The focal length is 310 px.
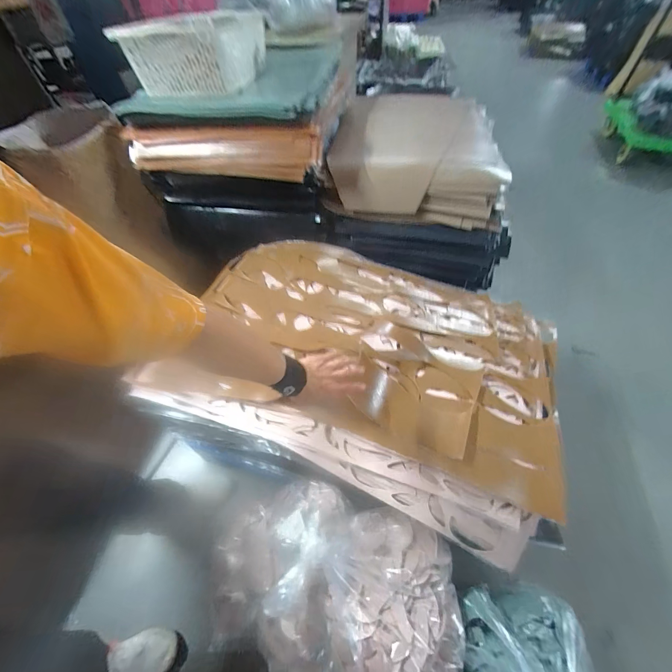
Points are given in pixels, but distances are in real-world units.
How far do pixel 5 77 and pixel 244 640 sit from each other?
195.7cm

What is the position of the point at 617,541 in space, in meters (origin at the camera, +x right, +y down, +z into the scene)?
(0.845, 0.615, 0.931)

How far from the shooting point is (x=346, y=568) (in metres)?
0.596

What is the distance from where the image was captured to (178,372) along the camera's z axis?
71.1 cm

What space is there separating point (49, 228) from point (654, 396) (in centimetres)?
149.7

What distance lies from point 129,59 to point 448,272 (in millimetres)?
1195

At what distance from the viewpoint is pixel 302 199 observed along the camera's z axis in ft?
3.516

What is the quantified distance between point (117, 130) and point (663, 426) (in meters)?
1.991

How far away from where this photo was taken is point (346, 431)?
649 mm

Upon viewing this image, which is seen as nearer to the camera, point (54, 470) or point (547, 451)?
point (547, 451)

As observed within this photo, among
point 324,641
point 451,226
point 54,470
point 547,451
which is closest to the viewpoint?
point 324,641

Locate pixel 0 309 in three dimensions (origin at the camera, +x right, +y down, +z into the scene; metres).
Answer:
(-0.187, -0.015, 0.173)

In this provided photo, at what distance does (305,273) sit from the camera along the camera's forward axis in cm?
94.1

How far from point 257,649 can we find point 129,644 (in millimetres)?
283

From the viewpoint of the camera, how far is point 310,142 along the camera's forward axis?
2.998ft

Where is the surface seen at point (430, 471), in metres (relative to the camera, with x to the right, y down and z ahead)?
(0.185, 0.266, 0.609)

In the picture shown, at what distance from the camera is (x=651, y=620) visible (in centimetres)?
82.0

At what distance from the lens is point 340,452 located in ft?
2.076

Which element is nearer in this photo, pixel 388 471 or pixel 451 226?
pixel 388 471

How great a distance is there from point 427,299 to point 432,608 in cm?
70.1

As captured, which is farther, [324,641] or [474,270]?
[474,270]

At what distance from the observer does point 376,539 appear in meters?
0.628

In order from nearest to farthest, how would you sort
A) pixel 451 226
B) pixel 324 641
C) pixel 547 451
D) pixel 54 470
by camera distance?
1. pixel 324 641
2. pixel 547 451
3. pixel 54 470
4. pixel 451 226
